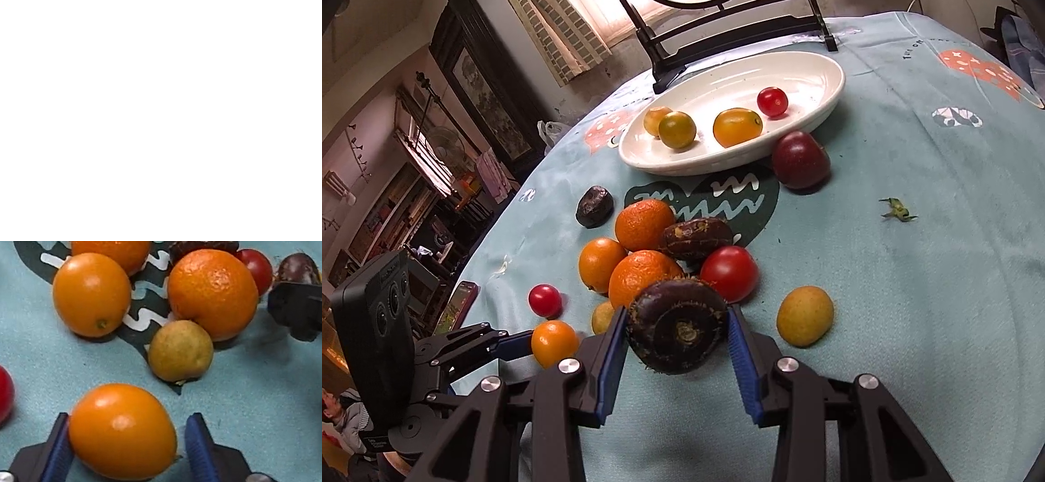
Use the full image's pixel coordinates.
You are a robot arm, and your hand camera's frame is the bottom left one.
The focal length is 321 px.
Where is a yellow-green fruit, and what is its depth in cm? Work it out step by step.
Pixel: (180, 351)
Endpoints: (148, 362), (211, 340)
Span in the image = √((211 - 148)² + (362 - 340)²) = 67 px
Physical span ≈ 2.9 cm
Distance = focal length · physical span / span in the image = 321 · 2.9 / 67 = 13.9 cm
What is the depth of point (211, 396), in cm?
14.2
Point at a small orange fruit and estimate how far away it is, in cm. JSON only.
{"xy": [122, 431], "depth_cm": 10.0}
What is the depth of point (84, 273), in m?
0.139
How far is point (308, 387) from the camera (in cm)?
15.0
